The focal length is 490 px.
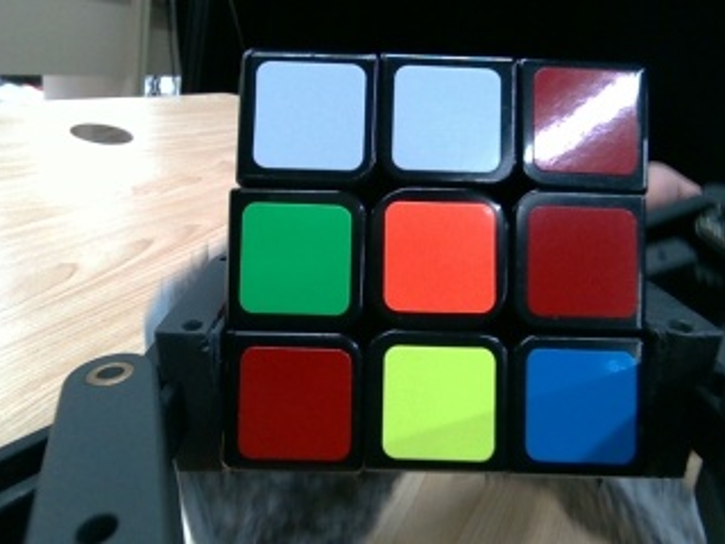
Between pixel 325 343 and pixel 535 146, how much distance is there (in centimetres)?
4.4

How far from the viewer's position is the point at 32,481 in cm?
6.4

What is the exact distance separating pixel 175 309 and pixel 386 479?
0.15m

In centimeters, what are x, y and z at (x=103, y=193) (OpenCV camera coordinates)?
(-17.8, -5.4, 33.6)

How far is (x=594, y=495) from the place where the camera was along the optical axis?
0.23 meters

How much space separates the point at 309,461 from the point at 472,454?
0.03m

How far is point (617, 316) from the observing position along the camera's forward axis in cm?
7.3

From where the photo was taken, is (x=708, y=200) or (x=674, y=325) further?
(x=708, y=200)

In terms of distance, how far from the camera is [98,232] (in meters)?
0.30

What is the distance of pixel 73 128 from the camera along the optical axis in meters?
0.42

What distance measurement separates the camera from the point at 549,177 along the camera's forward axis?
0.243 feet

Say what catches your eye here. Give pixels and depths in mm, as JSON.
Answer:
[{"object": "cube", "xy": [440, 259], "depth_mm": 74}]

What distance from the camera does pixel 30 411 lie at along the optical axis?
7.28 inches

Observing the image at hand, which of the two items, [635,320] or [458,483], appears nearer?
[635,320]

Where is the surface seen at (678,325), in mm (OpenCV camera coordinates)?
(48, 8, 74)

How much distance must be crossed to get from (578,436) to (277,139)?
63mm

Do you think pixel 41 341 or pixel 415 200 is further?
pixel 41 341

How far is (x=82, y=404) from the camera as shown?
64 millimetres
